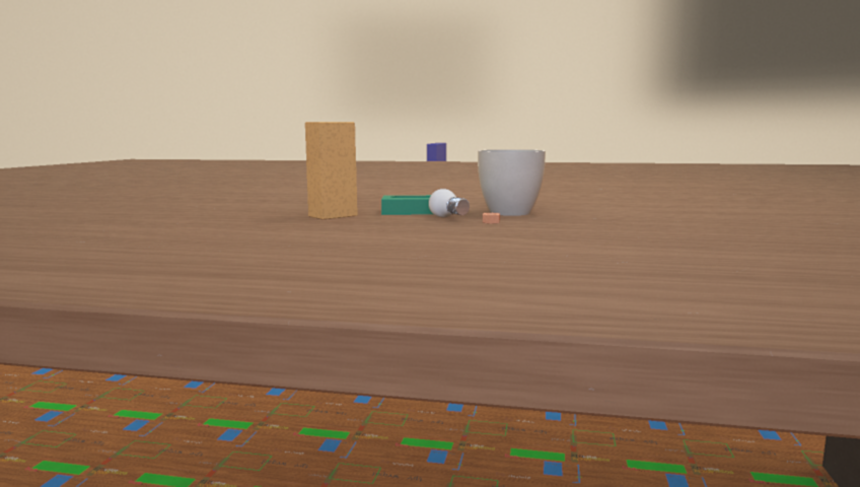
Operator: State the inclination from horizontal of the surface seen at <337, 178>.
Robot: 90°.
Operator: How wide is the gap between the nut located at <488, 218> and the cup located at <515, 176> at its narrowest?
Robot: 30 mm.
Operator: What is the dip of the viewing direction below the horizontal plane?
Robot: 11°.
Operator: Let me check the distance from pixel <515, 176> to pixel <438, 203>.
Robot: 68 mm.
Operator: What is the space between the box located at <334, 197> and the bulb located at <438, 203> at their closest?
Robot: 62 mm.
